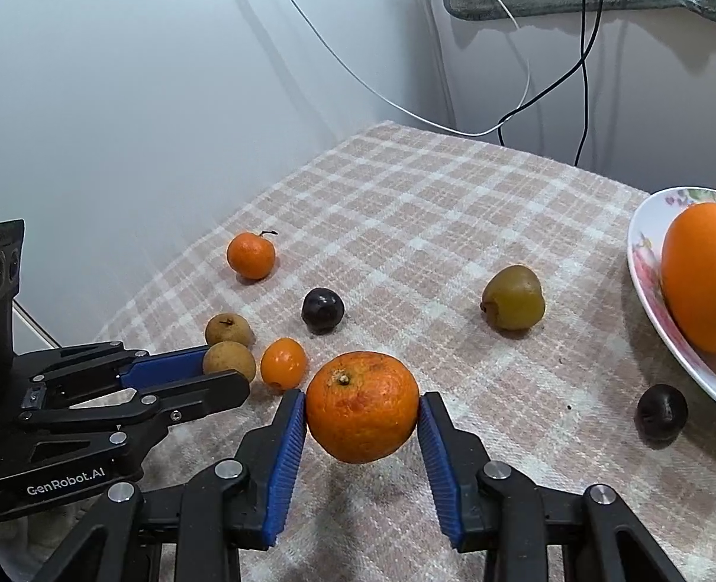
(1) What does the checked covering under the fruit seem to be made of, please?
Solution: It seems to be made of woven fabric.
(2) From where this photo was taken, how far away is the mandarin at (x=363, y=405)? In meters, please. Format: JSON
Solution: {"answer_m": 0.103}
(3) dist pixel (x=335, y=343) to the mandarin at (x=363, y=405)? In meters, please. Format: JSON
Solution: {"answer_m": 0.102}
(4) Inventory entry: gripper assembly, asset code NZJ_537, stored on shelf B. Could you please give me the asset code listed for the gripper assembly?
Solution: The asset code listed for the gripper assembly is NZJ_537.
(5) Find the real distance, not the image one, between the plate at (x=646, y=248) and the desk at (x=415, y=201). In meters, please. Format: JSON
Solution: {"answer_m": 0.177}
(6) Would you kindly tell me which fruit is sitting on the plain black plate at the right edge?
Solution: The plate at the right edge is actually white with a pink floral pattern rather than plain black, and it holds a large orange fruit.
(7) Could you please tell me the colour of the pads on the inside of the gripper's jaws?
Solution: The pads on the inside of the gripper's jaws are blue.
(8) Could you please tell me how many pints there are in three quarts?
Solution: There are six pints in three quarts.
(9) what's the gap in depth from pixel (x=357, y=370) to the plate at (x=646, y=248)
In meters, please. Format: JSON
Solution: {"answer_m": 0.041}
